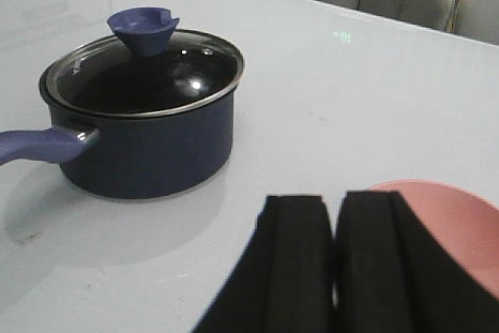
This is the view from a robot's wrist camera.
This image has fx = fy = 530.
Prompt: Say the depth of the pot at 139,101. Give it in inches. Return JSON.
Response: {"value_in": 17.3}

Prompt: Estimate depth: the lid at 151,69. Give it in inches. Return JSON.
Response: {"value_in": 18.7}

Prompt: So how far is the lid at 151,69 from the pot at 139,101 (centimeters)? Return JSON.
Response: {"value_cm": 4.5}

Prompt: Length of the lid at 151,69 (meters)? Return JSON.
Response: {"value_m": 0.164}

